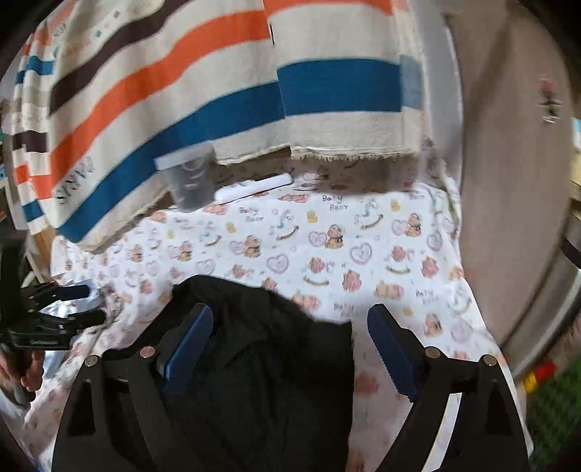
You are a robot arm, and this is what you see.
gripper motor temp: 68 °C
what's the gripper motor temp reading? 68 °C
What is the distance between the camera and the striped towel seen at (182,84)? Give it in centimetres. From the viewpoint of this photo, the striped towel seen at (182,84) is 27.5 cm away.
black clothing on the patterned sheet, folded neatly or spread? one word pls Spread
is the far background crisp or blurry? a bit blurry
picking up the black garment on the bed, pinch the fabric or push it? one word Pinch
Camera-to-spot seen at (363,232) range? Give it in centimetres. The spot seen at (363,232) appears at a camera distance of 32.9 cm.
